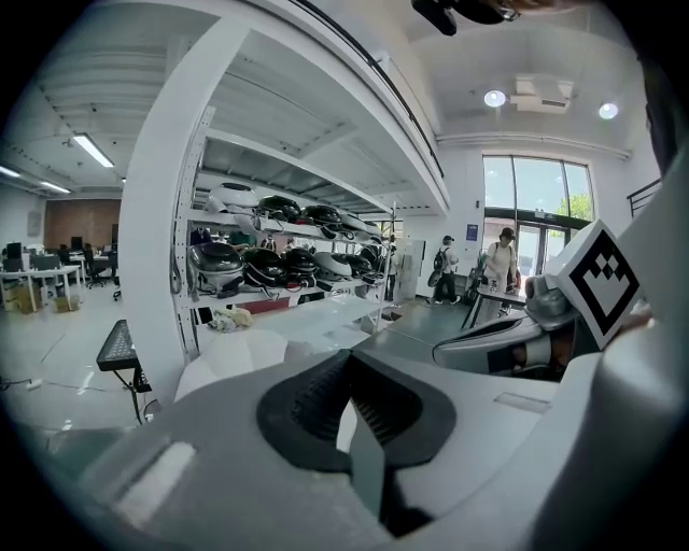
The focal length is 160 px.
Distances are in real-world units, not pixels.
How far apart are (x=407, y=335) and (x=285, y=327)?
1612mm

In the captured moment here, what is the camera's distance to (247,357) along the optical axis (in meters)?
0.710

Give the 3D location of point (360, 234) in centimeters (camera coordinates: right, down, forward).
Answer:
(12.3, -36.1, 143.4)

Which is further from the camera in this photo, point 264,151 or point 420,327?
point 420,327

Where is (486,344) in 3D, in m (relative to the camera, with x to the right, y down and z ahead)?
(0.113, 0.057, 0.101)

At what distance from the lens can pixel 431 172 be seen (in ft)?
8.025

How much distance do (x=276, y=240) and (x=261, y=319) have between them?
3.839 meters

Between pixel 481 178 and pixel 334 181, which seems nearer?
pixel 334 181

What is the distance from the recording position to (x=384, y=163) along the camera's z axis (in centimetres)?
238.3

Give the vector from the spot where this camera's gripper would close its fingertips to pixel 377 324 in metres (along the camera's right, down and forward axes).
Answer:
(0.407, 0.627, 2.005)

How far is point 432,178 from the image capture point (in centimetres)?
259.1

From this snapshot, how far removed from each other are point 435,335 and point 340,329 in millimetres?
1354

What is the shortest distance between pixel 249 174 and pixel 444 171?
4.993 meters

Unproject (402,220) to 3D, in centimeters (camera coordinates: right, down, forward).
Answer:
(168.7, -164.3, 466.2)

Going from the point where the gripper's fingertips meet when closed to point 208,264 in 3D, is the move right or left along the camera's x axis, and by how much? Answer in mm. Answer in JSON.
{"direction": "left", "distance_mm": 727}

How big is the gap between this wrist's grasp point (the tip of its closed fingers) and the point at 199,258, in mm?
995

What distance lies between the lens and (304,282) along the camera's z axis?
3.669 ft

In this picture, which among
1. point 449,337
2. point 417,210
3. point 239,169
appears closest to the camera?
point 239,169

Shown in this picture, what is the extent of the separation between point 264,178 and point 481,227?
15.791 ft

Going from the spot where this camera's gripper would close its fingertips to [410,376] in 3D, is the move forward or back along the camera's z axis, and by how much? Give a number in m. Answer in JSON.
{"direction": "back", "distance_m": 0.045}

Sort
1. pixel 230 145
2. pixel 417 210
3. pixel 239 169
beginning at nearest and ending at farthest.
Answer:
1. pixel 230 145
2. pixel 239 169
3. pixel 417 210

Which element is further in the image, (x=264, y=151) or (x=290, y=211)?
(x=290, y=211)

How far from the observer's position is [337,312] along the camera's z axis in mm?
1747

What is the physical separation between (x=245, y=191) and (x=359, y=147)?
2021 millimetres

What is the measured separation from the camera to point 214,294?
69.1cm

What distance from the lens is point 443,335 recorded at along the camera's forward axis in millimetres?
2077

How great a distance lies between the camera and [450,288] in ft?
12.225
